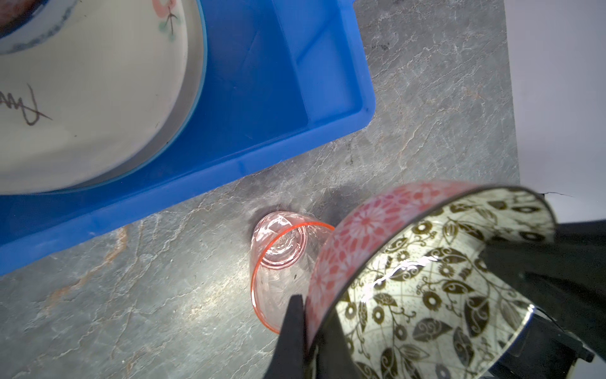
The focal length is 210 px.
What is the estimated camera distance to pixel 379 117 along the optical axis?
0.280 meters

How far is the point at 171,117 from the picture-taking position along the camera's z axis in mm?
153

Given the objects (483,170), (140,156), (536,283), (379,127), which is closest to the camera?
(536,283)

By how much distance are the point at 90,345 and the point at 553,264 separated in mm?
329

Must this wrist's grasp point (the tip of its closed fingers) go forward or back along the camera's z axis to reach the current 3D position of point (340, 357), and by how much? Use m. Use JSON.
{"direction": "back", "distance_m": 0.034}

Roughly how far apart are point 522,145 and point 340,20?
1.509 feet

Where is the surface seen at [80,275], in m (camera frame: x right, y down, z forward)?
(-0.196, 0.072, 0.184)

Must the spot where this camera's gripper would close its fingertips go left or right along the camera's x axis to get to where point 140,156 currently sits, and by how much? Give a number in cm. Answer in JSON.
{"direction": "left", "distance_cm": 11.6}

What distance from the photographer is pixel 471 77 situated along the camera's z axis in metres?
0.338

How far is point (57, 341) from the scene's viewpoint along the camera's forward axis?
183 millimetres

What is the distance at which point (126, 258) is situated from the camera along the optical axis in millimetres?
195

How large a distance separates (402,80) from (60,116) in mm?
340

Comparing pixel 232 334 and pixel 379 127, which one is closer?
pixel 232 334

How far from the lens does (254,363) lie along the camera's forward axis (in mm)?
251

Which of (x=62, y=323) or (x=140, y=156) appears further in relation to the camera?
(x=62, y=323)

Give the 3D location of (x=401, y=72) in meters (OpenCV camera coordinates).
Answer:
(0.126, -0.143, 0.286)

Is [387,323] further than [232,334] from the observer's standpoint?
No

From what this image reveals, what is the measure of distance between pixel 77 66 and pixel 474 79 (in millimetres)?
473

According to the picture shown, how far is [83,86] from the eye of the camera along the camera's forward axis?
143 mm

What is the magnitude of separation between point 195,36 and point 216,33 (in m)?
0.054

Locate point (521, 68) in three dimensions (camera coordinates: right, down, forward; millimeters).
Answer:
(366, -189, 363)

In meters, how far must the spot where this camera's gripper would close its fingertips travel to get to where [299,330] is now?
0.027

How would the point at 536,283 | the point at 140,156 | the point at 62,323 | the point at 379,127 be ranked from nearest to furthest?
1. the point at 536,283
2. the point at 140,156
3. the point at 62,323
4. the point at 379,127

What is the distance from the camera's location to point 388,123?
28.6cm

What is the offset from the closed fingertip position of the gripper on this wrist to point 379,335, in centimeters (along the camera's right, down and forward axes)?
(4.5, 3.4, 3.6)

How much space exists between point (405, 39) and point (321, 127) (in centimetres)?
23.3

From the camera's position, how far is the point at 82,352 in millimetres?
190
